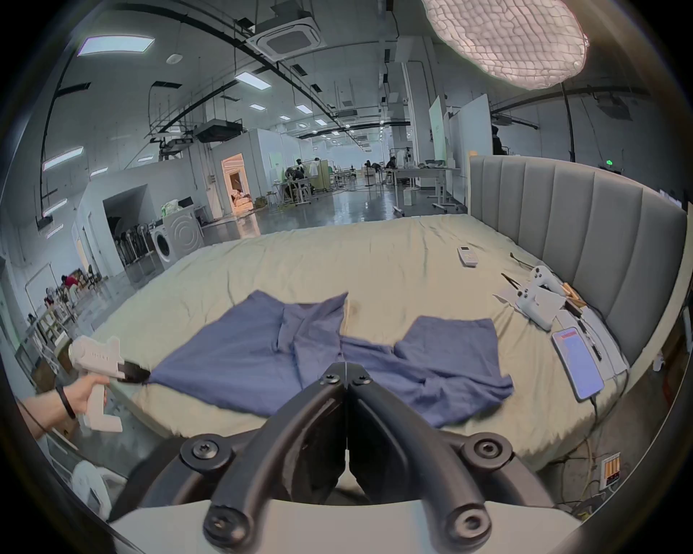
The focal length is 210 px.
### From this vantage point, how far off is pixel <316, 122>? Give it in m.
Around 6.14 m.

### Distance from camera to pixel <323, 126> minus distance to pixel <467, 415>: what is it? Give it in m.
Around 6.04 m.

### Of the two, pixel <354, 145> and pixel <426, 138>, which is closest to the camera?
Pixel <426, 138>.

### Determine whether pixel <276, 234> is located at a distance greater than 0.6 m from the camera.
Yes.

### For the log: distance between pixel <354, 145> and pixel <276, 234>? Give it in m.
Around 6.97 m.

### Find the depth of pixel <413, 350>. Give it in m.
Around 0.33 m.

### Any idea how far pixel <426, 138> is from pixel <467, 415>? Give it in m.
Around 6.38 m.

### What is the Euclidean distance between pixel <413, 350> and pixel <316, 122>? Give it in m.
Around 8.35 m.

